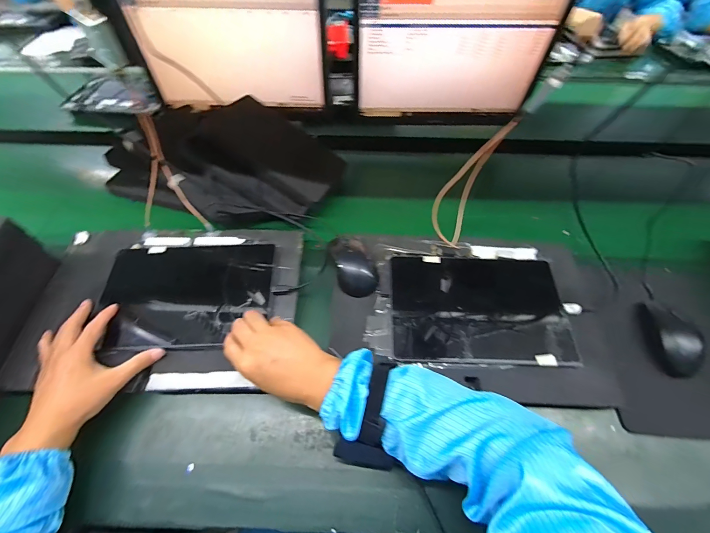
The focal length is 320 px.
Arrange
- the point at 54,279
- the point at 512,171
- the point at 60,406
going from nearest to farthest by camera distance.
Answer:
the point at 60,406 → the point at 54,279 → the point at 512,171

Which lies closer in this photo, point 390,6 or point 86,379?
point 86,379

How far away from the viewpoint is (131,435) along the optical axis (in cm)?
41.0

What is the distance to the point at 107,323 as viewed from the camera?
1.439 feet

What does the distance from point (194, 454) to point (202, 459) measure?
13 mm

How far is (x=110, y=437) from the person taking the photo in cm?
40.4

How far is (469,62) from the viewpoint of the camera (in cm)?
77.4

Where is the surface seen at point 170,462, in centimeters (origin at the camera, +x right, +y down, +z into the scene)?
(-22.6, 24.1, 39.5)

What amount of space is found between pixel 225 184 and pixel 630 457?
2.347 ft

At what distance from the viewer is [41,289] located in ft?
1.60

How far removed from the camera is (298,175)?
2.499ft

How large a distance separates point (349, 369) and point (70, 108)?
938mm

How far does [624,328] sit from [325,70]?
2.268 ft

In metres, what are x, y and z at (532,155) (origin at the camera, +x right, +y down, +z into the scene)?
(0.446, -0.278, 0.808)

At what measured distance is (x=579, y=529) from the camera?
23.4cm

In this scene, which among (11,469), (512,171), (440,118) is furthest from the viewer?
(512,171)

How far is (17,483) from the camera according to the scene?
0.31m

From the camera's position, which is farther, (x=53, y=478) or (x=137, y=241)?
(x=137, y=241)

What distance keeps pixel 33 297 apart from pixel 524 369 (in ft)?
2.34

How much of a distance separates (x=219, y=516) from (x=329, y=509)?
0.415ft

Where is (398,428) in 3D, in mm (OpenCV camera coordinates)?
(44, 166, 330)

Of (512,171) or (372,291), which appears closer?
(372,291)

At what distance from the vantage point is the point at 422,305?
92.8 cm
